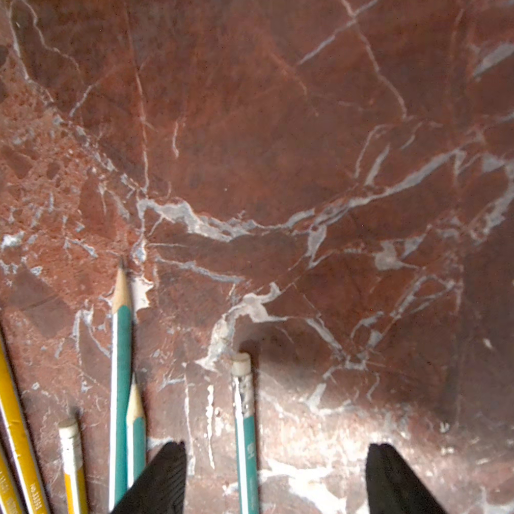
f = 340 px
Query: Fingertips to the teal pencil at (247, 454): how far? (in millimetres) No need to be exact. Return JSON.
Result: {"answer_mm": 35}
